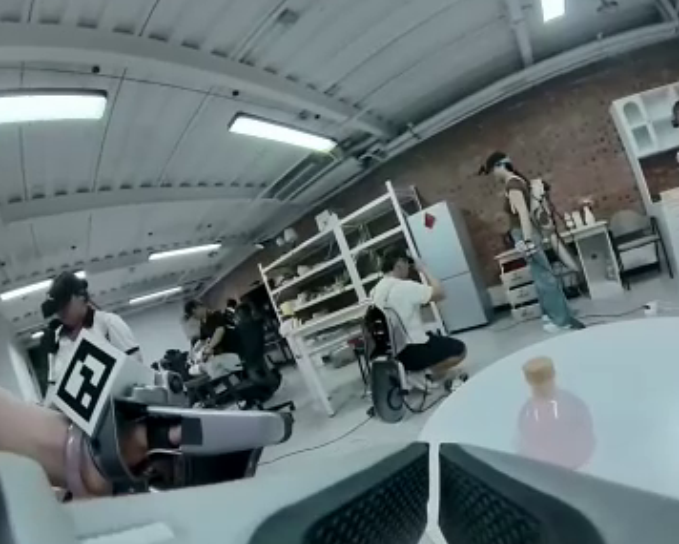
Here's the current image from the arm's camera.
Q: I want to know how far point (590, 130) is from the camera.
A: 2.22 metres
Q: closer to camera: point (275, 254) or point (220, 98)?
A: point (220, 98)
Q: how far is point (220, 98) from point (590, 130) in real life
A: 3.69 metres
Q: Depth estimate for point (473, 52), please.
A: 2.43 metres
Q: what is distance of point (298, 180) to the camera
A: 4.24 metres
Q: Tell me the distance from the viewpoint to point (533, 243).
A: 1.86 metres
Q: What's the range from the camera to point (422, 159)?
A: 3.64 metres
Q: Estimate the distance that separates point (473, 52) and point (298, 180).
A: 2.78 metres
